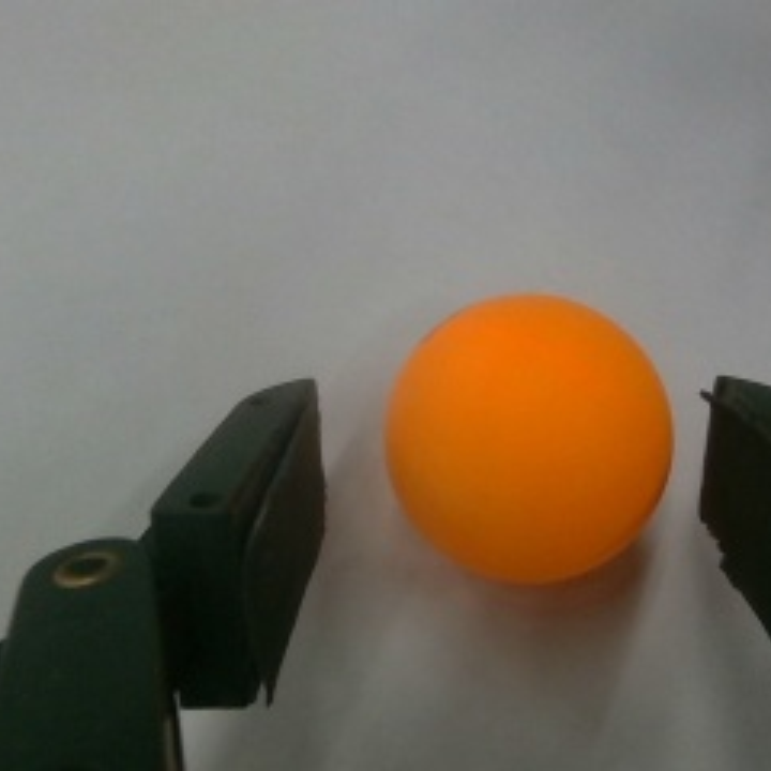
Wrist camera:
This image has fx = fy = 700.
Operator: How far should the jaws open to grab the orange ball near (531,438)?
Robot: approx. 38 millimeters
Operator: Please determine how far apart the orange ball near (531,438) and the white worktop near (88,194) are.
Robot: approx. 116 millimeters
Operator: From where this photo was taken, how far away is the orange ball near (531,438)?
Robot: approx. 84 millimeters
